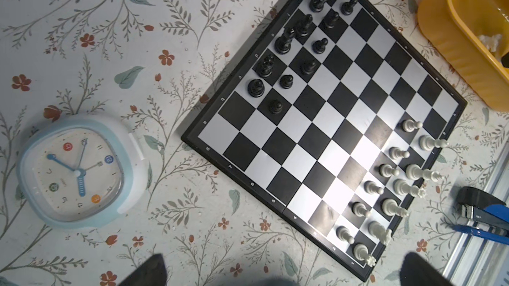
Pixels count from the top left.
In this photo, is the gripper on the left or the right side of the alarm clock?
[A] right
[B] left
A
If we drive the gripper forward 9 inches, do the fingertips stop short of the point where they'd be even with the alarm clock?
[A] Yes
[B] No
B
